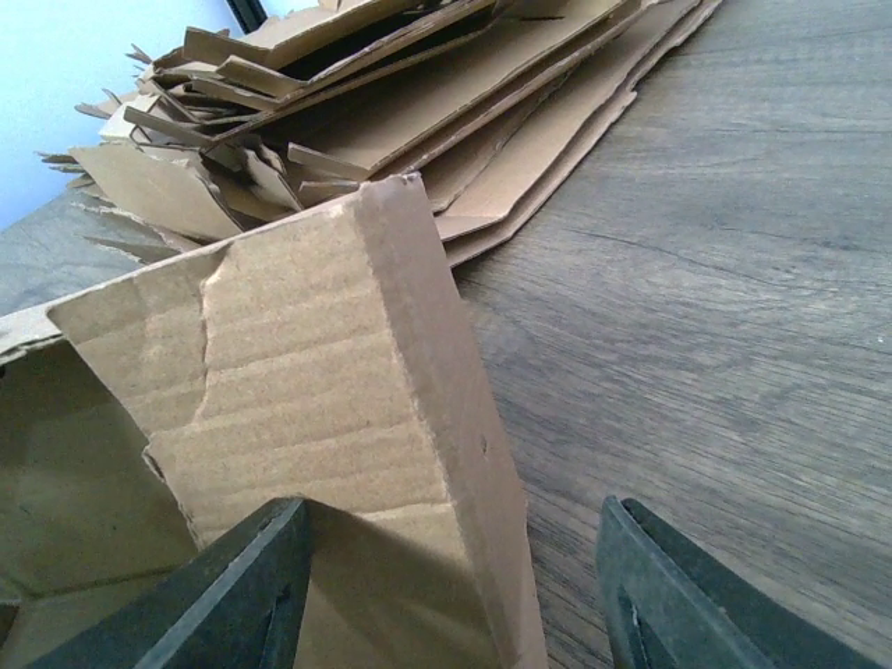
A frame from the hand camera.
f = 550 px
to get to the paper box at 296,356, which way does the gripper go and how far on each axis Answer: left by 0.9 inches, up by 1.3 inches and forward by 0.0 inches
